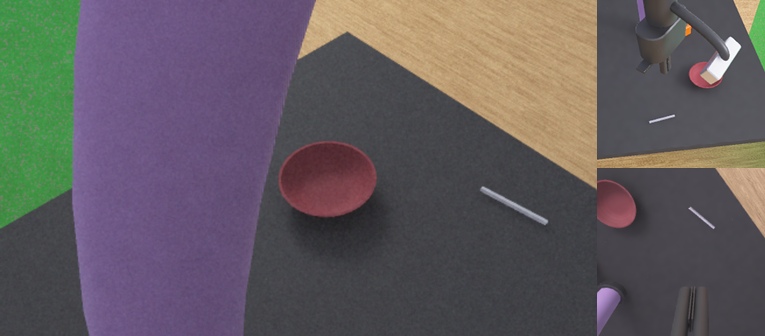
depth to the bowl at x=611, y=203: 37.2 cm.
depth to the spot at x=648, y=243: 42.1 cm.
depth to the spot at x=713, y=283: 45.7 cm.
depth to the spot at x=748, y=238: 35.5 cm.
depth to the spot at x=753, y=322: 52.3 cm.
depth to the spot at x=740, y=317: 51.9 cm.
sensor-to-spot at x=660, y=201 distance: 34.8 cm.
